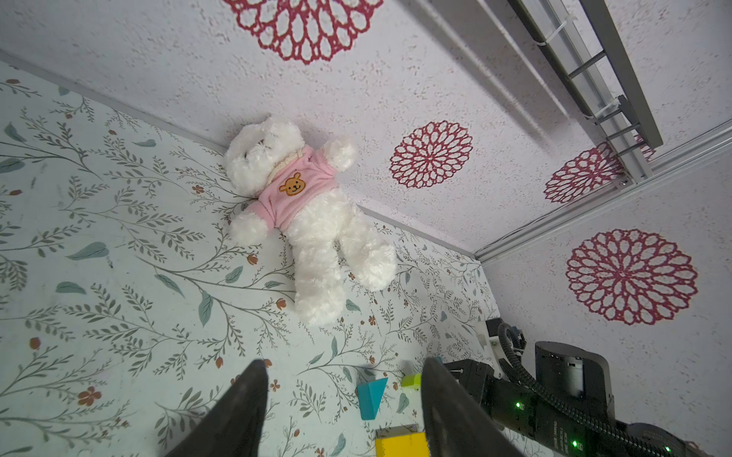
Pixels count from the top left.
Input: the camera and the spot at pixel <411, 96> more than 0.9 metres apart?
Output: No.
